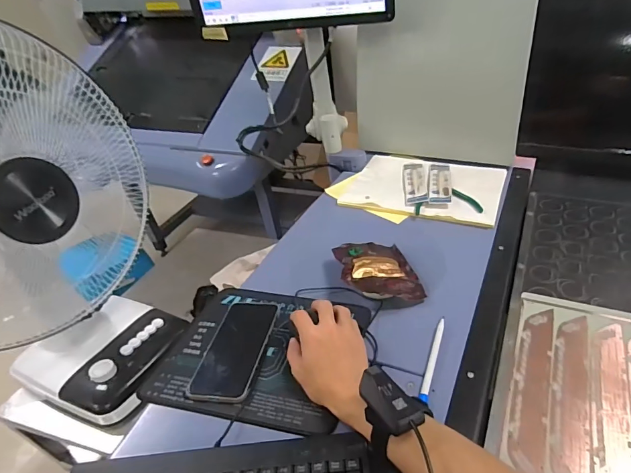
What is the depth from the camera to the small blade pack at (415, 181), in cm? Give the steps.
Edge pixels: (414, 162), (415, 205)
True size parallel to the image plane ≈ 9.1 cm
Size in the image = √((415 - 414)² + (205 - 162)²) = 43 px
Focal length ≈ 400 px
Depth = focal length · true size / size in the image = 400 · 9.1 / 43 = 84.7 cm
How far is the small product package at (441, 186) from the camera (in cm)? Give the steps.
Edge pixels: (440, 164), (440, 204)
True size parallel to the image plane ≈ 8.4 cm
Size in the image = 204 - 164 = 40 px
Depth = focal length · true size / size in the image = 400 · 8.4 / 40 = 84.0 cm
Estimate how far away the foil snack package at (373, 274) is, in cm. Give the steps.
Edge pixels: (332, 249), (424, 300)
True size parallel to the image plane ≈ 16.7 cm
Size in the image = √((424 - 332)² + (300 - 249)²) = 105 px
Depth = focal length · true size / size in the image = 400 · 16.7 / 105 = 63.6 cm
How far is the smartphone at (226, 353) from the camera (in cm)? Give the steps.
Edge pixels: (252, 303), (213, 401)
True size parallel to the image plane ≈ 14.1 cm
Size in the image = √((252 - 213)² + (401 - 303)²) = 105 px
Depth = focal length · true size / size in the image = 400 · 14.1 / 105 = 53.7 cm
